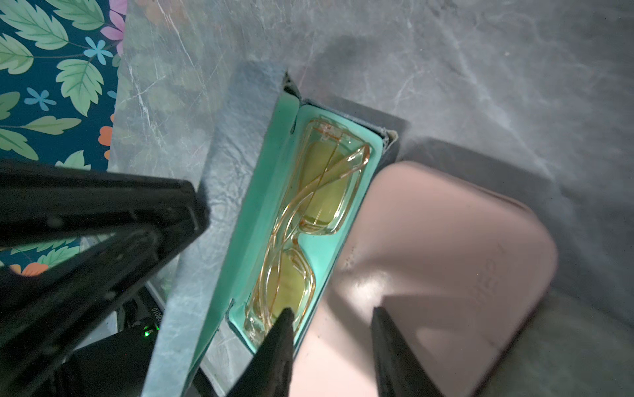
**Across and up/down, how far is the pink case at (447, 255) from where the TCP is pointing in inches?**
Just 1.8 in right and 1.3 in up.

